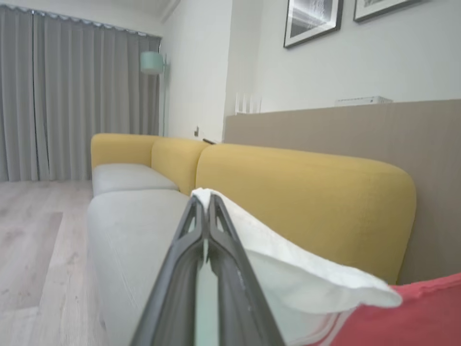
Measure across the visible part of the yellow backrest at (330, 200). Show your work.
True span: about 109.3 cm
Opposite edges: (203, 150), (411, 232)
Apparent span = sqrt((411 - 203)^2 + (232 - 150)^2) = 224 px
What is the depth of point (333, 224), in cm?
70.0
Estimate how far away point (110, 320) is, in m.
0.61
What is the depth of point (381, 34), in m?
1.08
